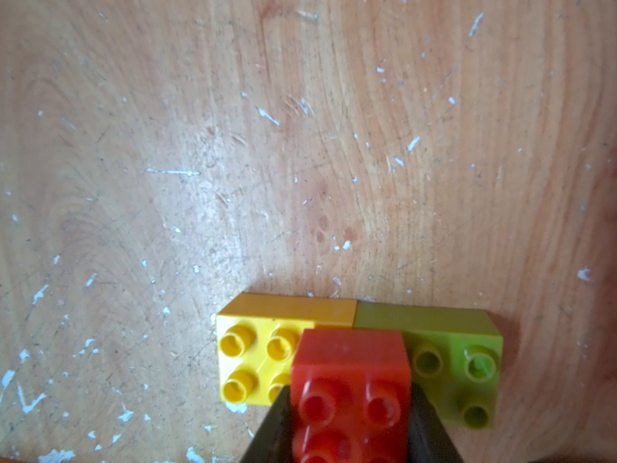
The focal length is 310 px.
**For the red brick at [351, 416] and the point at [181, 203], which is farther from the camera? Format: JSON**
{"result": "point at [181, 203]"}

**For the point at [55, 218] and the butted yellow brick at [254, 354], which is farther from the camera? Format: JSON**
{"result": "point at [55, 218]"}

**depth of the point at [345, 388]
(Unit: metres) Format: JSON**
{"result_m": 0.077}

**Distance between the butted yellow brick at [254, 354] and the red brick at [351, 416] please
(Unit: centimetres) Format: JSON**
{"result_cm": 4.3}

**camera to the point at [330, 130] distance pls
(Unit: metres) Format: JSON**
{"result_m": 0.110}

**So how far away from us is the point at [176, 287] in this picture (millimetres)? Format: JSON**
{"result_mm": 136}

